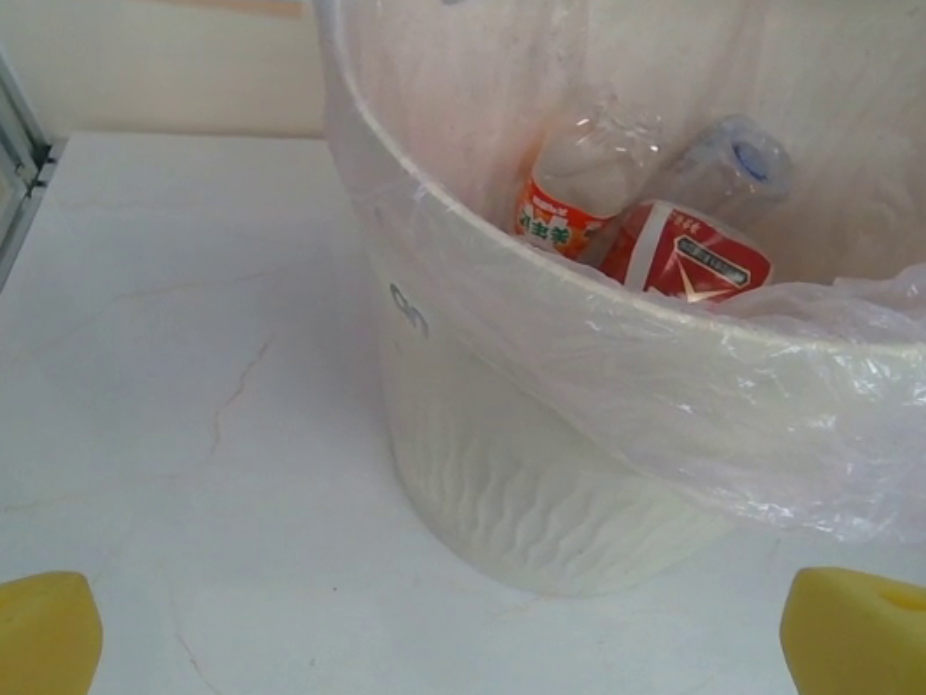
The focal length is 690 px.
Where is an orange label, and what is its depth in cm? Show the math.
Location: (546, 222)
Edge pixels: (518, 203), (587, 241)
Span in pixels = √((587 − 518)² + (241 − 203)²) = 79 px
Real span ≈ 4.5 cm
Distance = focal length × real span / span in pixels = 690 × 4.5 / 79 = 39.3 cm
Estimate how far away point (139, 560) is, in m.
0.409
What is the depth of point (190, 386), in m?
0.476
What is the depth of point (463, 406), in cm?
24.8
